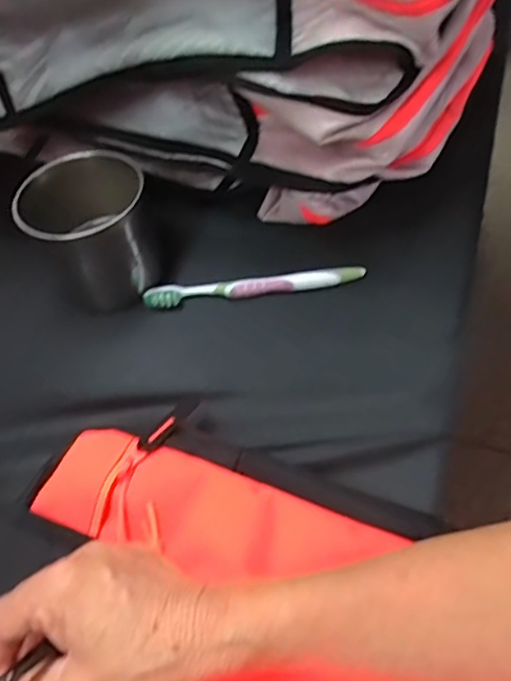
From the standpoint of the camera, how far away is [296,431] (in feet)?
1.26

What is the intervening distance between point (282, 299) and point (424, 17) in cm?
22.1

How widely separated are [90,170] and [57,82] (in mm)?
68

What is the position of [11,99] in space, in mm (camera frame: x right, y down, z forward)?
(-204, -202, 457)

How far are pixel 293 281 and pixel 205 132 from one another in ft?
0.52

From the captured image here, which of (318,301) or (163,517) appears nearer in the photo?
(163,517)

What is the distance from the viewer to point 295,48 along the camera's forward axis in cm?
37.9

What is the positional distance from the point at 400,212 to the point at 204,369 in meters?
0.23

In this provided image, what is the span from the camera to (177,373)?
427 millimetres

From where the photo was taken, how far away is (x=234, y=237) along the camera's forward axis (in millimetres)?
514

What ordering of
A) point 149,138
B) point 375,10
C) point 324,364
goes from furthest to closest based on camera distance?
point 149,138 > point 324,364 > point 375,10

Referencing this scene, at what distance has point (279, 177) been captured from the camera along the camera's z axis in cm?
45.4

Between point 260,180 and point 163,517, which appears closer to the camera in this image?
point 163,517

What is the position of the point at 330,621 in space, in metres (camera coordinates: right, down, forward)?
(0.036, 0.133, 0.259)

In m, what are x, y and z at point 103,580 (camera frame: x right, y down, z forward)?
(-0.073, 0.116, 0.263)

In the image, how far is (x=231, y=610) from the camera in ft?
0.85

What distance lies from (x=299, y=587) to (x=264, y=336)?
0.711ft

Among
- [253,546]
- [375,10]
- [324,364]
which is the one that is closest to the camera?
[253,546]

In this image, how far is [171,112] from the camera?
1.596 ft

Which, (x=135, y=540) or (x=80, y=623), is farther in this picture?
(x=135, y=540)

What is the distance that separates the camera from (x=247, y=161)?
0.47 m

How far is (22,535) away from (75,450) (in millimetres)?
57

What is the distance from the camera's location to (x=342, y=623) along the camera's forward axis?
0.850 ft
